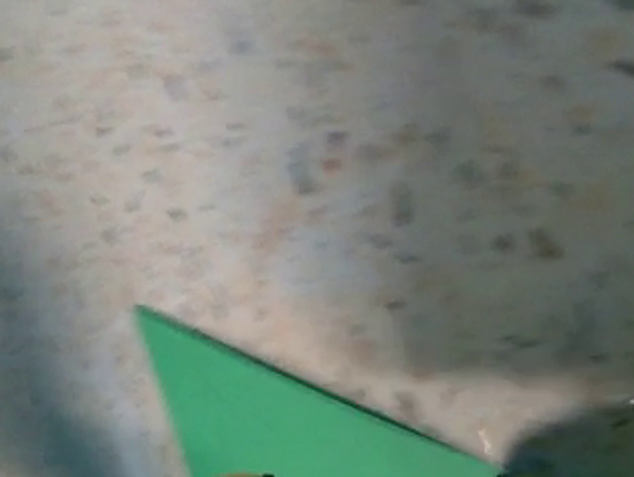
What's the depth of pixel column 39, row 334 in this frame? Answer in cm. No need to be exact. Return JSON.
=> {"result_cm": 21}
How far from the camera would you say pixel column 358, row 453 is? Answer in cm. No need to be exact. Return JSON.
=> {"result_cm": 11}
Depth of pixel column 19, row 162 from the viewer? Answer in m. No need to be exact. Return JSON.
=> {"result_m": 0.17}
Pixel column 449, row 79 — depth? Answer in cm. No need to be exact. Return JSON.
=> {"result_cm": 7}
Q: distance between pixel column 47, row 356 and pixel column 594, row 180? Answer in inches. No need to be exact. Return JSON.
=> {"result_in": 7}
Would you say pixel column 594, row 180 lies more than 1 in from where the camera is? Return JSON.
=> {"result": true}
